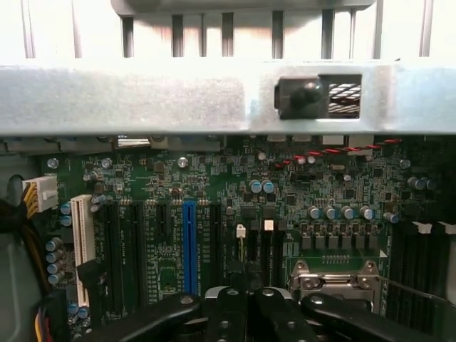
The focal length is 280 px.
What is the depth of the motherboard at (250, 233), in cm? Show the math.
True size ≈ 28.6 cm
Endpoints: (49, 238), (421, 229)
Apparent size = √((421 − 49)² + (238 − 229)²) = 372 px
Distance from the camera = focal length × true size ÷ apparent size = 280 × 28.6 ÷ 372 = 21.5 cm
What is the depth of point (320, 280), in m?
0.224
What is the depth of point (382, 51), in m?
0.221
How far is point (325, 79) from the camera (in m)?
0.063
